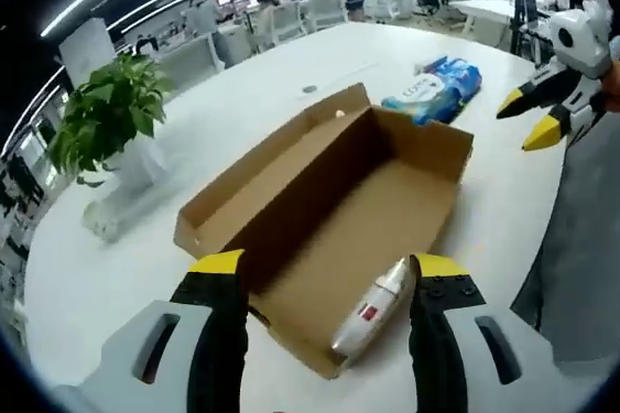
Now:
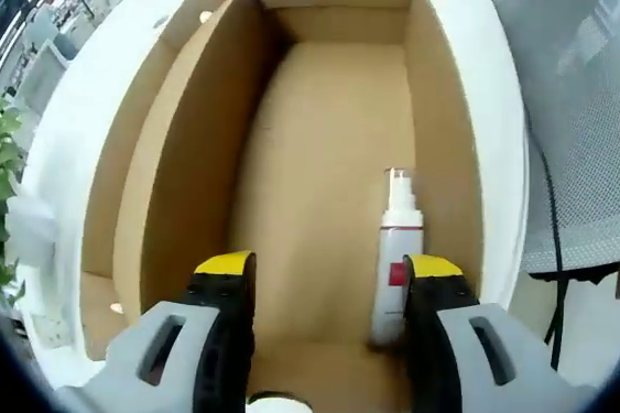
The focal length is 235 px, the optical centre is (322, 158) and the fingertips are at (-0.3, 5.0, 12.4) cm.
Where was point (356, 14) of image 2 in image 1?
[432, 154]
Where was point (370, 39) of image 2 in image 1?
[438, 173]
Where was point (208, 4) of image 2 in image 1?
[343, 107]
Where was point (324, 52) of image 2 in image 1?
[406, 171]
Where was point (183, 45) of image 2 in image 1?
[319, 124]
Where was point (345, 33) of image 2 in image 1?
[423, 164]
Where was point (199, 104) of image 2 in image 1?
[314, 175]
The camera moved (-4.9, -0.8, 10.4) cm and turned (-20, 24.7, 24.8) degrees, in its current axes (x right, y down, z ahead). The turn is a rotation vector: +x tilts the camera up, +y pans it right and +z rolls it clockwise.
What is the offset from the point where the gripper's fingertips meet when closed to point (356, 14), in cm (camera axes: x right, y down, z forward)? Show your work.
Match in image 1: (432, 154)
Lens distortion: too large to triangulate
Estimated depth ≈ 19.5 cm
Right of the camera ≈ 3.3 cm
Down from the camera ≈ -13.9 cm
From the fingertips = (right, down, depth) - fingertips = (3.3, -13.9, 19.5) - (-0.3, 5.0, 12.4) = (3.6, -18.9, 7.1) cm
Between the fingers? no
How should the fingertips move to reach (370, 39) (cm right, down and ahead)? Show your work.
Match in image 1: (438, 173)
Lens distortion: too large to triangulate
Estimated depth ≈ 22.2 cm
Right of the camera ≈ 5.1 cm
Down from the camera ≈ -12.6 cm
From the fingertips = (right, down, depth) - fingertips = (5.1, -12.6, 22.2) - (-0.3, 5.0, 12.4) = (5.4, -17.6, 9.8) cm
Between the fingers? no
